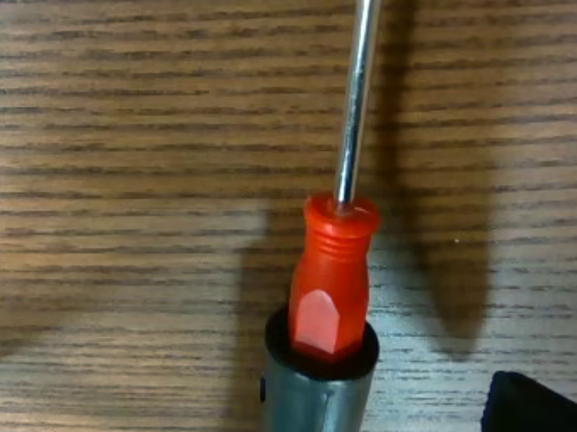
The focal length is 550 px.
1. Toward the screwdriver located at (x=319, y=332) in the image: is the thin metal shaft located at (x=361, y=60) moved up or down?
down
2. From the camera's view, is the screwdriver located at (x=319, y=332) to the left of my hand? Yes or no?
no
3. Based on the image, should the gripper go right or left to steer clear of the thin metal shaft located at (x=361, y=60)?
left
